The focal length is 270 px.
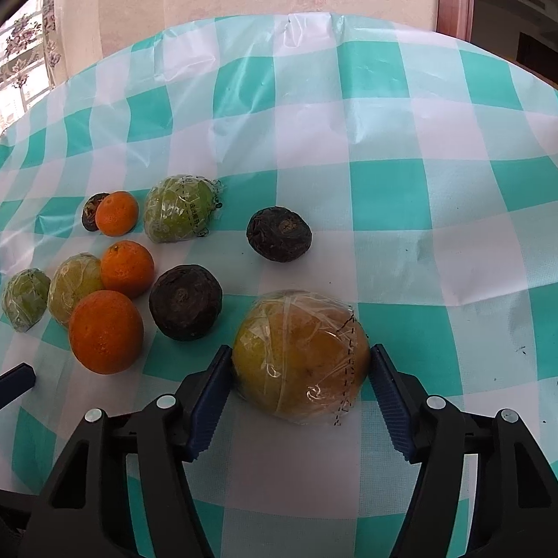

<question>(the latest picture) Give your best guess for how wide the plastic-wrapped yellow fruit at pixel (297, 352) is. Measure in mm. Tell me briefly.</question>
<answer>Roughly 57mm.</answer>
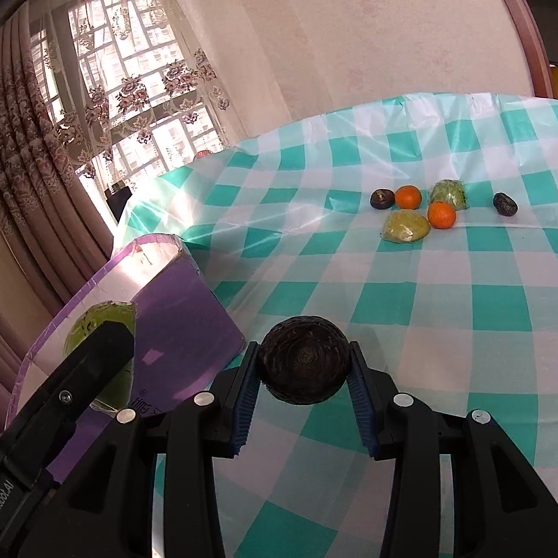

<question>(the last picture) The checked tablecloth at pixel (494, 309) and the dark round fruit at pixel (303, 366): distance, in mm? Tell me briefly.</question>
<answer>Approximately 190mm.</answer>
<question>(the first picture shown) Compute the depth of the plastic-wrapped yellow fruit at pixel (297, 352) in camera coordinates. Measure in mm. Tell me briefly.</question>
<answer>Its depth is about 96mm.</answer>
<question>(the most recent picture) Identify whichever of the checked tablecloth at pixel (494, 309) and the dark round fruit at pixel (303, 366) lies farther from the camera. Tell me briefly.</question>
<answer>Farther: the checked tablecloth</answer>
